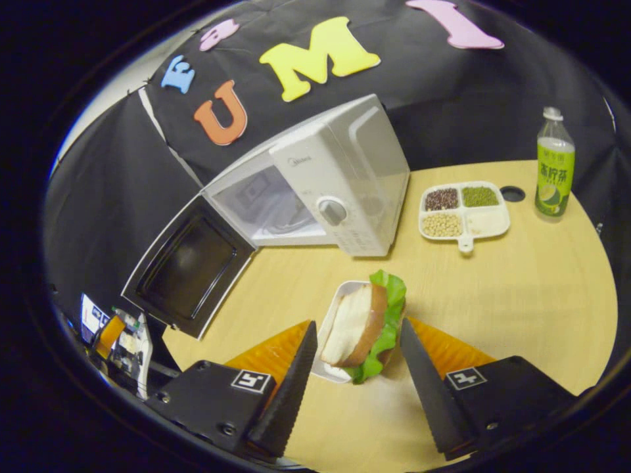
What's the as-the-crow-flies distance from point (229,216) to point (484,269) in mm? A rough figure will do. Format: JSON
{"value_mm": 531}

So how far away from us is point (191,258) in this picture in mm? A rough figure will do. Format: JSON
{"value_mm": 426}

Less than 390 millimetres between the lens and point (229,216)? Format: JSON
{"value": false}

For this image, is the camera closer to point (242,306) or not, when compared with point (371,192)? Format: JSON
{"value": false}

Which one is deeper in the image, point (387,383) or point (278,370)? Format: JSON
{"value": "point (387,383)"}

